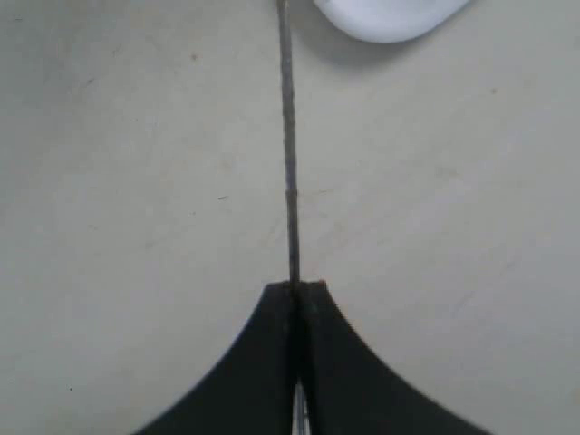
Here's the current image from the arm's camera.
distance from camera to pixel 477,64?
Approx. 17.8 cm
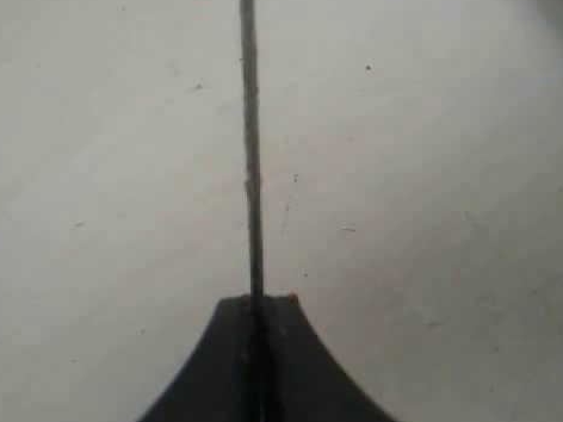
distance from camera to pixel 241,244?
Approx. 24.4 cm
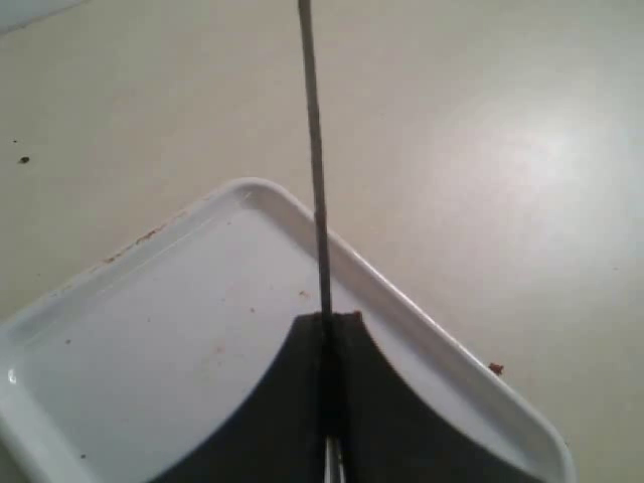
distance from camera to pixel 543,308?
Approx. 33.0 cm
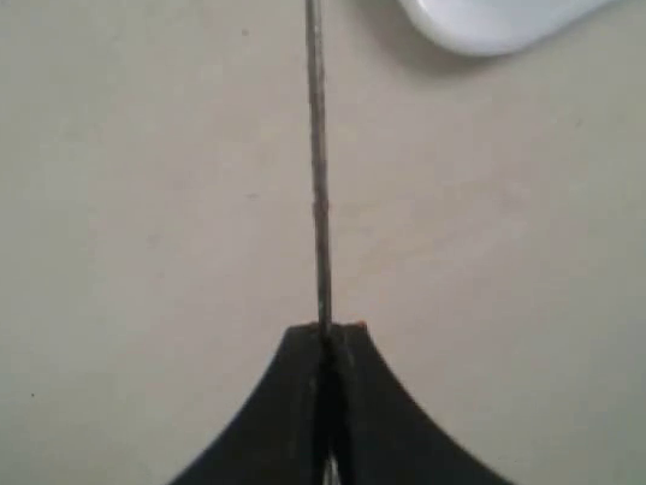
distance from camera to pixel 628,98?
Approx. 20.5 cm
